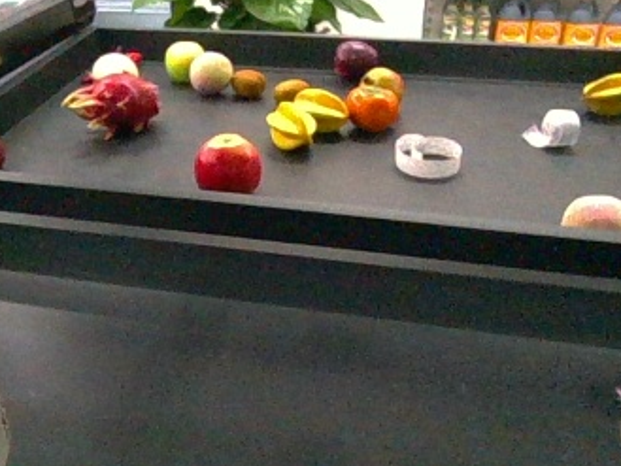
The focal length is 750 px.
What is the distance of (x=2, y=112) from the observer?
4.171ft

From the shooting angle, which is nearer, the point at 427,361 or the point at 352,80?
the point at 427,361

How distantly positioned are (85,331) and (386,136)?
66.9 centimetres

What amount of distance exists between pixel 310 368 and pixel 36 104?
896 millimetres

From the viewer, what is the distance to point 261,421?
68.1 centimetres

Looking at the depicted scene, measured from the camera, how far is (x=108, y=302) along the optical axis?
2.719 feet

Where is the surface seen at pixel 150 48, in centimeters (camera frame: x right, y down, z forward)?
(-35.1, -40.4, 161.4)

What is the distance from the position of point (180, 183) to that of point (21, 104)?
0.425 m

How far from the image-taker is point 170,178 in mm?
1131

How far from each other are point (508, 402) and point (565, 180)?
527mm

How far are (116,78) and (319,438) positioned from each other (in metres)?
0.826

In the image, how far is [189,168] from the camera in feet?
3.799

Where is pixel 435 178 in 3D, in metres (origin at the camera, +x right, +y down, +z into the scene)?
(0.184, -0.082, 1.150)

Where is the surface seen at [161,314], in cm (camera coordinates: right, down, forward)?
(-16.4, 8.9, 81.3)

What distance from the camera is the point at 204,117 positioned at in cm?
134.1

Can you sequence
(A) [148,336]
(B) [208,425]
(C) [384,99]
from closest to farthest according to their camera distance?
(B) [208,425], (A) [148,336], (C) [384,99]

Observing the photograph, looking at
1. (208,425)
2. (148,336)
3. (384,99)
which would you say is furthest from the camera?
(384,99)

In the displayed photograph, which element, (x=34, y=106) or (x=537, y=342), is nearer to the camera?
(x=537, y=342)

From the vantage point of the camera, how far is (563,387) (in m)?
0.732

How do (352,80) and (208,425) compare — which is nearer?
(208,425)

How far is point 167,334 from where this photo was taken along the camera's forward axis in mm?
782

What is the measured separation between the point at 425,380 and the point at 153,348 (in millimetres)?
273

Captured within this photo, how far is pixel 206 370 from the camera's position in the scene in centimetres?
73.8
